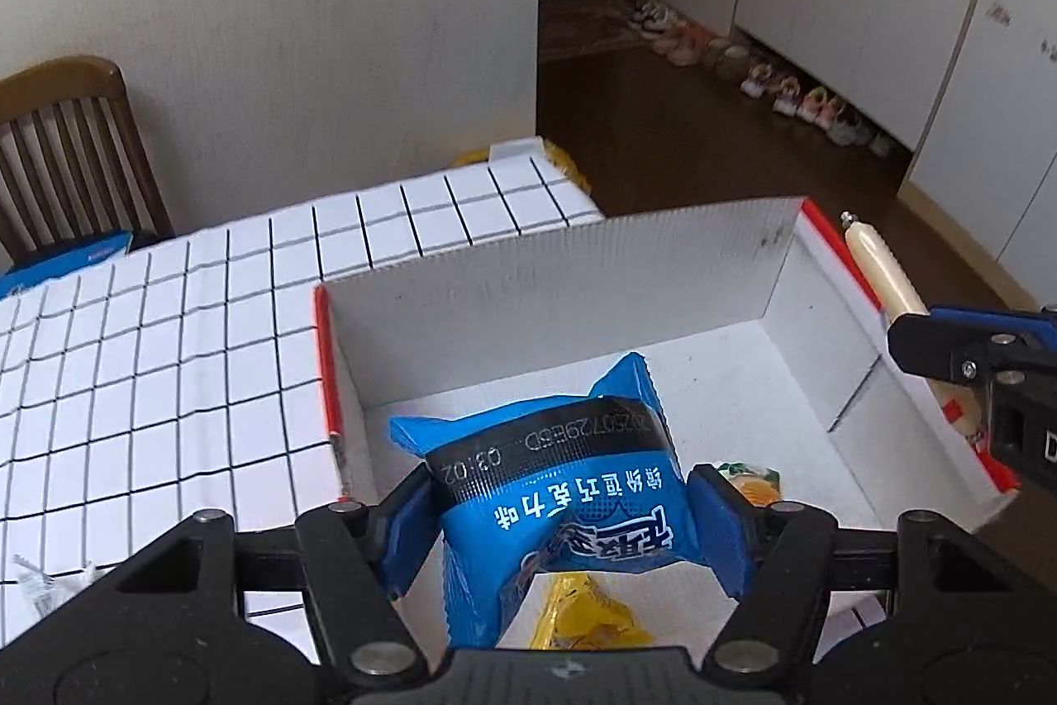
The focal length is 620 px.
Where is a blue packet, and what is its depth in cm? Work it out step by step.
Position in the image: (552, 483)
Edge pixels: (444, 531), (677, 463)
Span in the image = sqrt((677 - 444)^2 + (531 - 463)^2) = 243 px
True span: about 4.8 cm
Distance = focal length * true span / span in the image = 620 * 4.8 / 243 = 12.2 cm
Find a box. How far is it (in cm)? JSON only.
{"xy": [754, 326], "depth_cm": 37.7}
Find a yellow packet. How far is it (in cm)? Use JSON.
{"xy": [579, 617], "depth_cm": 23.7}
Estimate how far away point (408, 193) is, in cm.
44.9
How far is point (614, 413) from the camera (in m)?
0.123
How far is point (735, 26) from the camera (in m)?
2.048
